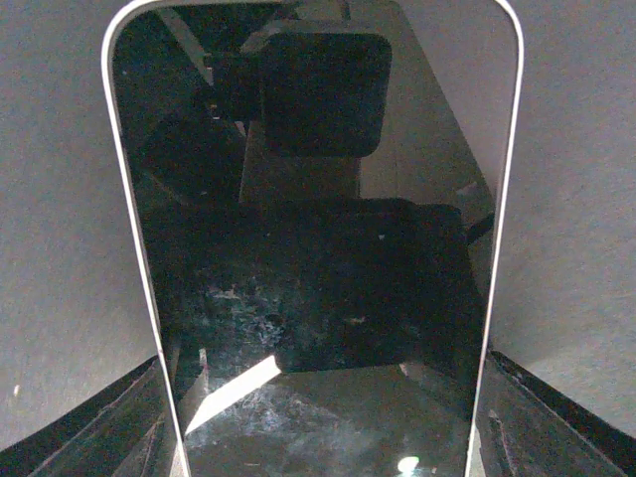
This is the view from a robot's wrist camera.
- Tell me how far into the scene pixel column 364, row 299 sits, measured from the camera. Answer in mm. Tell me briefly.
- The range from the camera to pixel column 364, row 299 is 84 mm.
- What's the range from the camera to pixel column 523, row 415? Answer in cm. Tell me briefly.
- From where the picture was taken, pixel column 523, row 415 is about 7.1 cm away.
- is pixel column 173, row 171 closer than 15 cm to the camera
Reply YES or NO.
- YES
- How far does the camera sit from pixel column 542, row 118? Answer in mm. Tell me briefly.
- Seen from the camera, pixel column 542, row 118 lies at a depth of 75 mm.
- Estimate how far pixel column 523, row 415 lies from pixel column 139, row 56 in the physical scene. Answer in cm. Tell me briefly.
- Measured in 3D, the distance from pixel column 139, row 56 to pixel column 523, row 415 is 9.4 cm.
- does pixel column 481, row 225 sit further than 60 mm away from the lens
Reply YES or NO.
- YES
